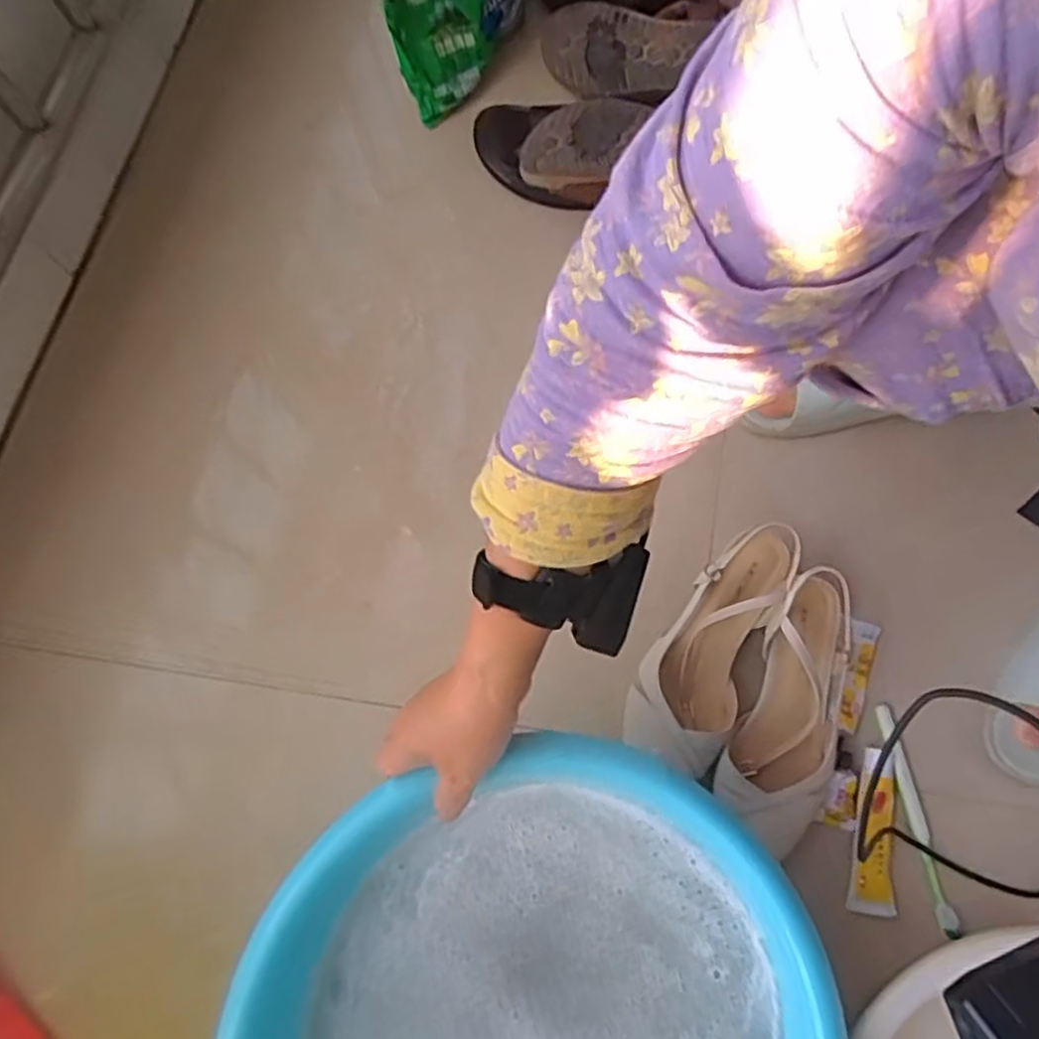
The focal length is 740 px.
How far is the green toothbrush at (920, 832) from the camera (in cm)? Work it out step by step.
Opposite edges: (877, 705), (950, 939)
True span across the line of sight ~ 20.5 cm
Span in the image = sqrt((950 - 877)**2 + (939 - 705)**2) = 245 px
Distance from the camera = focal length * true span / span in the image = 740 * 20.5 / 245 = 61.9 cm
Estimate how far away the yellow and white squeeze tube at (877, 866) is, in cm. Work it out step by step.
Opposite edges: (872, 747), (871, 916)
True span across the line of sight ~ 13.9 cm
Span in the image = sqrt((872 - 871)**2 + (916 - 747)**2) = 169 px
Distance from the camera = focal length * true span / span in the image = 740 * 13.9 / 169 = 60.9 cm
